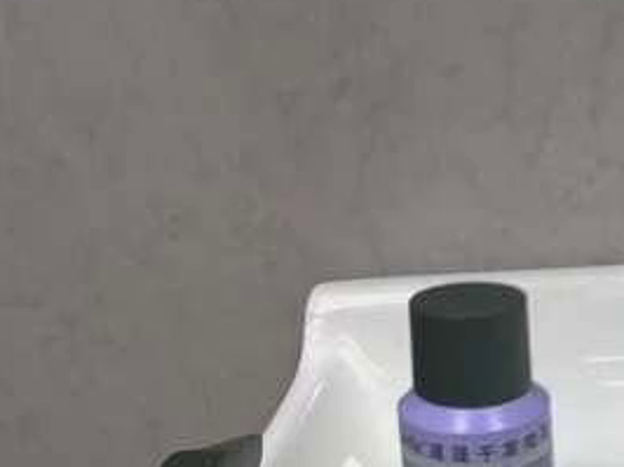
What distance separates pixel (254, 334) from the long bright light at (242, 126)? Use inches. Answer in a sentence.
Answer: This image doesn't seem to have a long bright light in it.
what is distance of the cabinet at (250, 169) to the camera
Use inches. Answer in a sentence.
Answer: I can't spot any cabinet.
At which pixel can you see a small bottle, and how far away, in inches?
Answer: (475, 416), 9.4 inches
